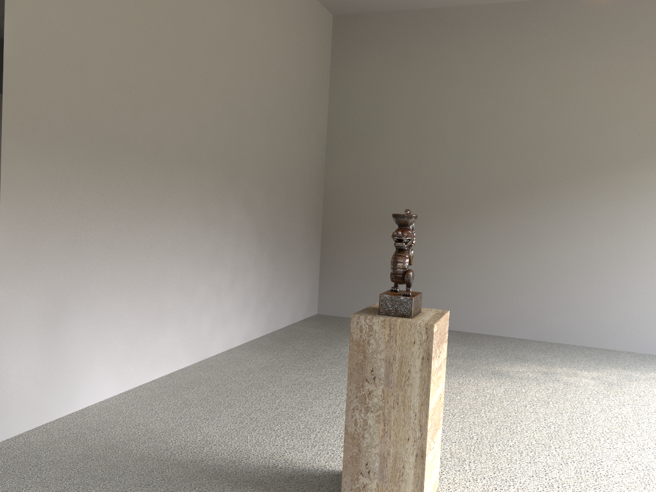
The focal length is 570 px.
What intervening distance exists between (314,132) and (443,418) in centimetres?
322

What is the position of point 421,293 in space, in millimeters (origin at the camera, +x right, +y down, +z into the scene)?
(341, 196, 2080)

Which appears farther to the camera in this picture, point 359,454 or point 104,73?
point 104,73

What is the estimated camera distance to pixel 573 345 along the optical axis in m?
4.94

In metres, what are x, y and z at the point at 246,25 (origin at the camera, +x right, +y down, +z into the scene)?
(-0.59, -1.55, 4.09)

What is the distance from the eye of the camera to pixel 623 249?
4.81 m

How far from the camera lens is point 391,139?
5.49m

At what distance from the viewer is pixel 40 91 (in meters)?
2.48

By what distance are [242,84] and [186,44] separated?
70 cm

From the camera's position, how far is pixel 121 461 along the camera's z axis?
229 cm

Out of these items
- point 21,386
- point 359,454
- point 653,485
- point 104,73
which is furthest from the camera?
point 104,73

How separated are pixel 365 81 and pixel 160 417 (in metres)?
3.87

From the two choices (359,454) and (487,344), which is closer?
(359,454)

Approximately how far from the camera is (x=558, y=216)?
4977 mm

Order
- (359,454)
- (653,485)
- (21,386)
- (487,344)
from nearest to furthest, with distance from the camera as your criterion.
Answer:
(359,454) < (653,485) < (21,386) < (487,344)

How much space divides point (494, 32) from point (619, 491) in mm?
4066

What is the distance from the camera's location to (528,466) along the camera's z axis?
2.44 metres

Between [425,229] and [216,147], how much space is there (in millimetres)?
2355

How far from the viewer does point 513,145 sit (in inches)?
201

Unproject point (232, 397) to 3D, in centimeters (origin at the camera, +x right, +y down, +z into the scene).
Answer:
(-53, 87, 313)

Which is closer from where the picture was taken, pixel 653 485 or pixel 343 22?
pixel 653 485

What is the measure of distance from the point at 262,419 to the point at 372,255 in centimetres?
296

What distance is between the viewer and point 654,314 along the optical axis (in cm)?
474
